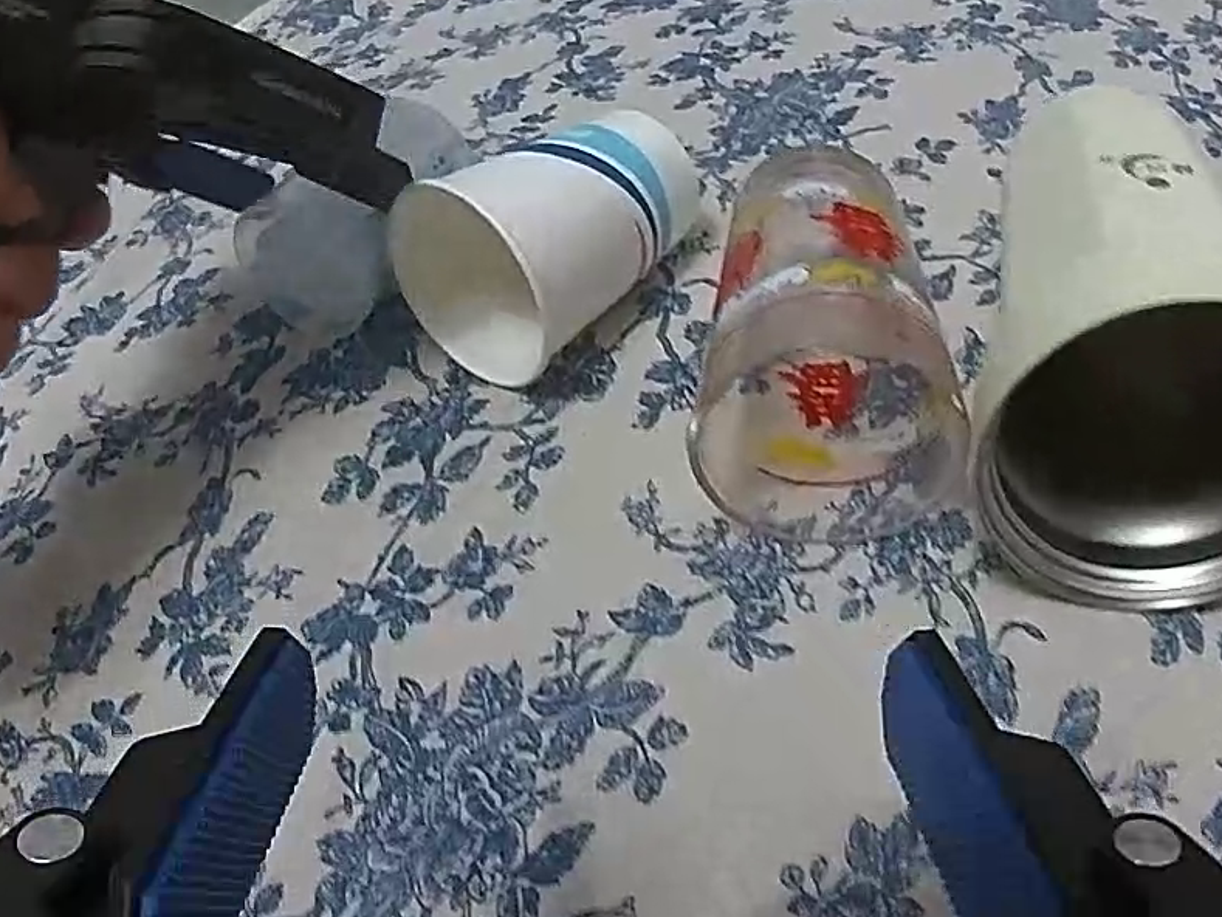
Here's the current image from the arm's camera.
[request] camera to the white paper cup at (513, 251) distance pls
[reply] 25.8cm
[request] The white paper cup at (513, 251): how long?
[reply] 10.2cm
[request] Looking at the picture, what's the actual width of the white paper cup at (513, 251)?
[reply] 5.8cm
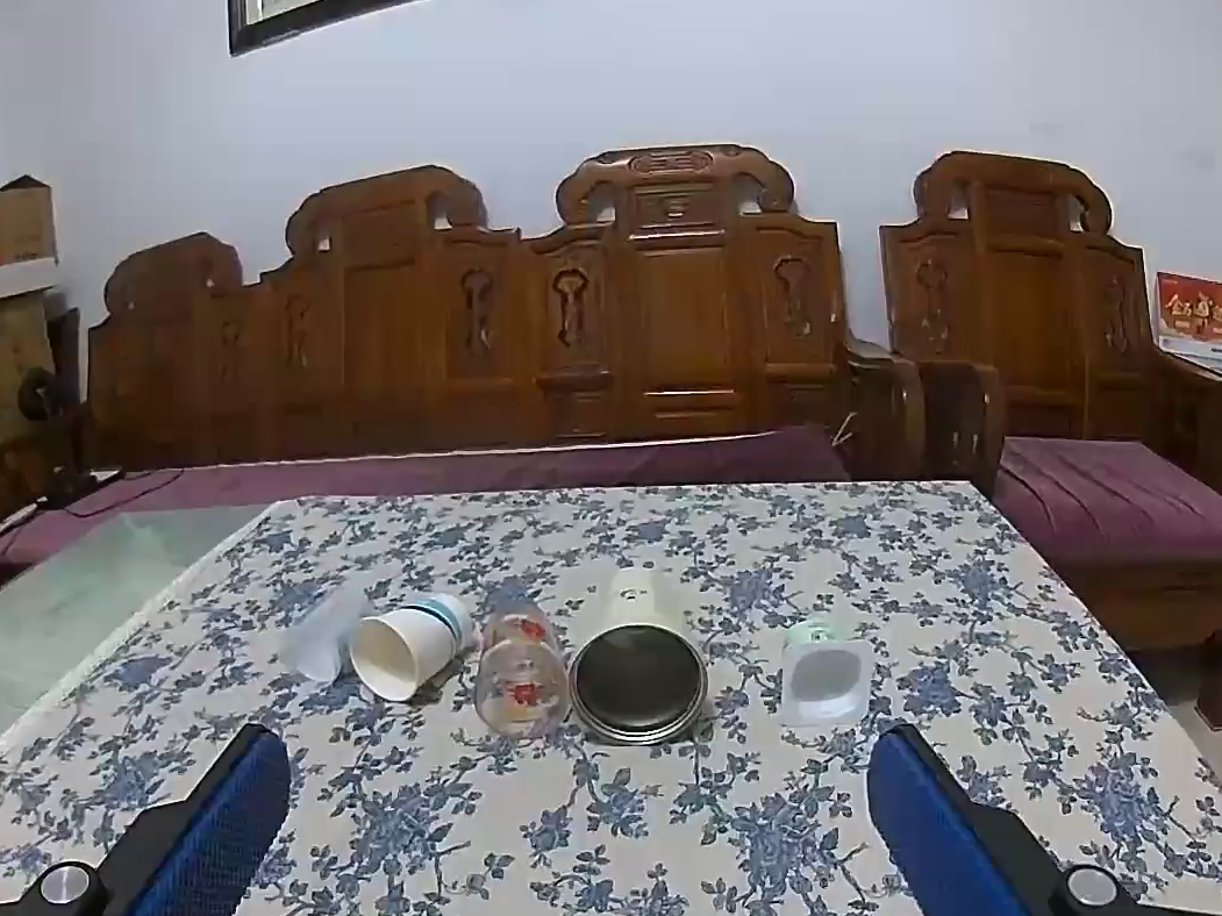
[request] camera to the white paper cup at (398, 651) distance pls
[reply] 52.6cm
